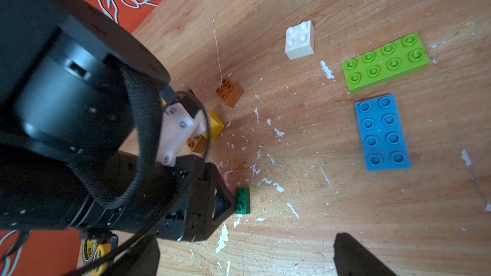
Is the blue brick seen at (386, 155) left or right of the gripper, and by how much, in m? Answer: It comes to 0.126 m right.
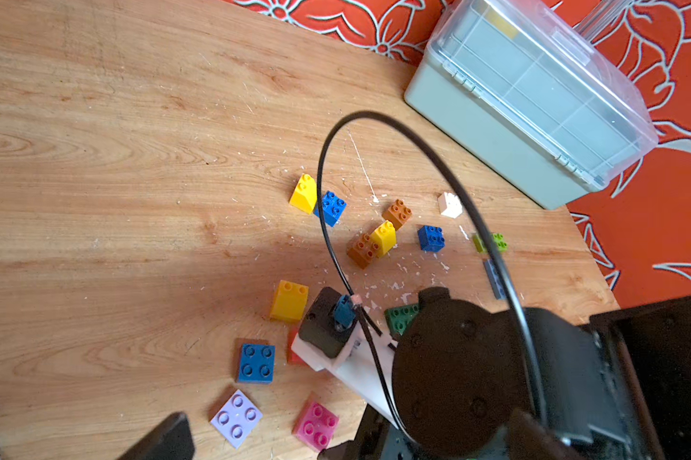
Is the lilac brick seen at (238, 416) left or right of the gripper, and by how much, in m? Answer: It comes to 0.094 m left.
